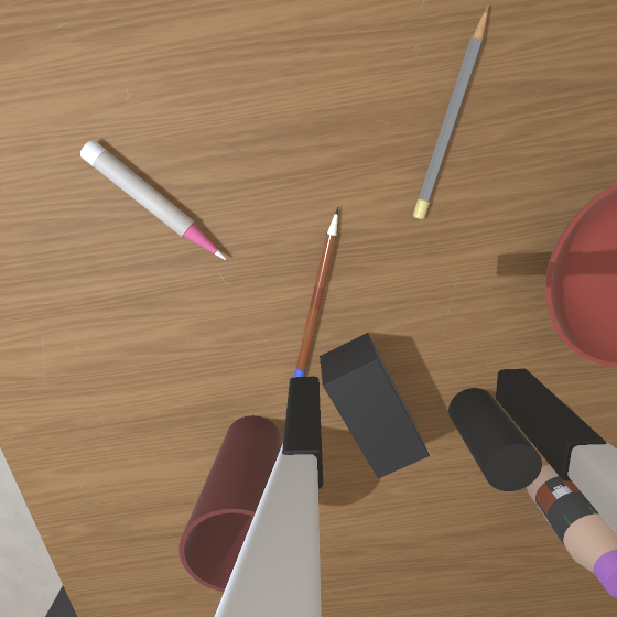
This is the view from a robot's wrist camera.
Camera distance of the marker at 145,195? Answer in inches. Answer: I'd say 11.2 in.
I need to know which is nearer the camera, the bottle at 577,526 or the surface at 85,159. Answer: The surface at 85,159.
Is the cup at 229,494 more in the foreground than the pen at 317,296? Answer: Yes
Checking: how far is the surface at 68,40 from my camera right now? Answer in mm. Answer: 268 mm or so.
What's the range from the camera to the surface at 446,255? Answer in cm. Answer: I'd estimate 31.7 cm.
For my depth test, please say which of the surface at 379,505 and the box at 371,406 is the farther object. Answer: The surface at 379,505, I'd say.
